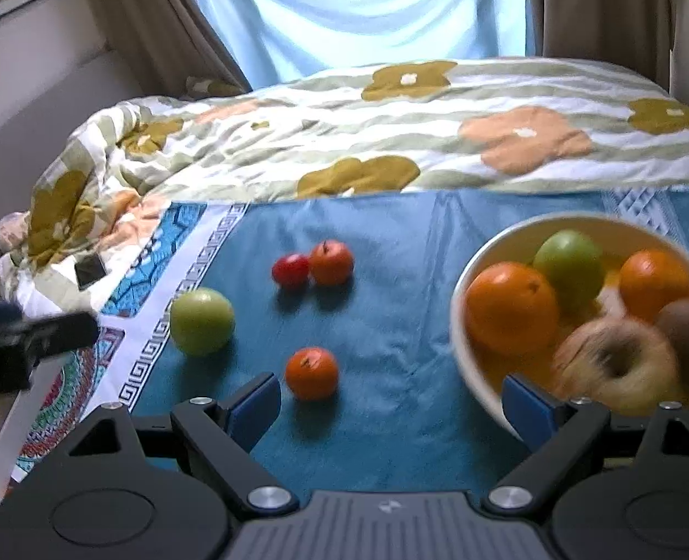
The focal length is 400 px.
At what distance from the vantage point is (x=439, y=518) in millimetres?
52

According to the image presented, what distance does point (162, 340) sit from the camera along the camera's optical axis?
0.36m

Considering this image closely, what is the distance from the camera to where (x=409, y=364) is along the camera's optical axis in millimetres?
275

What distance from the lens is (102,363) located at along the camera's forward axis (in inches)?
14.11

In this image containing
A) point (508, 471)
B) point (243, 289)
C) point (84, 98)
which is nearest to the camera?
point (508, 471)

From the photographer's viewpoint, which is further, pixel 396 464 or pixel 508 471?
pixel 396 464

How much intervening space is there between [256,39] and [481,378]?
1742 mm

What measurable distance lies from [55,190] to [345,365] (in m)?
1.07

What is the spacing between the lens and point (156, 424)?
85mm

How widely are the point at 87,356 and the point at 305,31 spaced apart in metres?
1.53

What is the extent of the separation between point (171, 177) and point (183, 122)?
0.29m

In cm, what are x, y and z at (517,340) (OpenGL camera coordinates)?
(10.1, -3.6, -22.4)

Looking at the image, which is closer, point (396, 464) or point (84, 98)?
point (396, 464)

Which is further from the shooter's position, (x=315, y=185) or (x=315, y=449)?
(x=315, y=185)

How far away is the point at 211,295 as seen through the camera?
1.048ft

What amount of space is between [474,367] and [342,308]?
0.13 meters

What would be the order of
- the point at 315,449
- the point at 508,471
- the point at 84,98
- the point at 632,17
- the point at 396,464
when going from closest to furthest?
the point at 508,471 < the point at 396,464 < the point at 315,449 < the point at 632,17 < the point at 84,98

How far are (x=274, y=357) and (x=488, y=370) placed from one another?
0.529 feet

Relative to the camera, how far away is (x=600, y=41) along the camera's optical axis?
1.04 meters

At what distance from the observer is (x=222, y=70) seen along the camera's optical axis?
1577mm

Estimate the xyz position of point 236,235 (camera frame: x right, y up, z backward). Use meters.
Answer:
(-0.120, 0.049, -0.443)

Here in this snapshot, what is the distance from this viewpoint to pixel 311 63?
5.074 feet

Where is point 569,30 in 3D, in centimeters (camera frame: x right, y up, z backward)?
(74.0, 86.1, -105.1)
